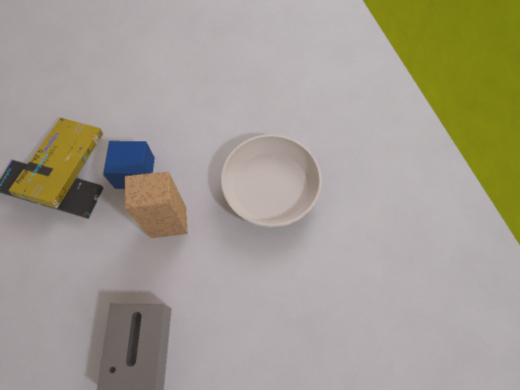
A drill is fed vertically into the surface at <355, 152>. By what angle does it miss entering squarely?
~0°
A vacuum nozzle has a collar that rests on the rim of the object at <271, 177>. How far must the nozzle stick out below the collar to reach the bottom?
~0.017 m
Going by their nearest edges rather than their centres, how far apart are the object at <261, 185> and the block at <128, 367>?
~0.095 m
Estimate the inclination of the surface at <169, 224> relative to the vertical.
~0°
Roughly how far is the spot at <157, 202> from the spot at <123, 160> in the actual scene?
~0.086 m
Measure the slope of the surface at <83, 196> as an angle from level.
~0°
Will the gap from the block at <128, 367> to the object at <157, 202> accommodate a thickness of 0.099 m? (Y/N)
N
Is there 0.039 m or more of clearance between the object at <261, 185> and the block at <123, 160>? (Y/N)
Y
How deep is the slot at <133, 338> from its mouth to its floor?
~0.013 m
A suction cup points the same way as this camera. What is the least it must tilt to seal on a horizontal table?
~22°
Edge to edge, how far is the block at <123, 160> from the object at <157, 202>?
~0.022 m
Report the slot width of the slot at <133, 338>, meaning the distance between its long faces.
~0.008 m
